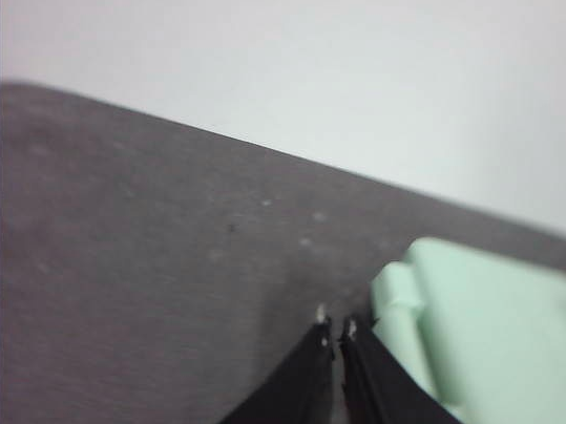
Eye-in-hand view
**Question:** Is the griddle at pixel (521, 352) still farther away than 60mm along the line the tool tip is pointing?
A. No
B. Yes
**Answer:** B.

**Question:** Lining up with the griddle at pixel (521, 352) — what's the left/right and up/down move for the gripper?
A. right 100mm, then down 94mm
B. left 100mm, then down 94mm
C. right 100mm, then up 94mm
D. left 100mm, then up 94mm
**Answer:** A.

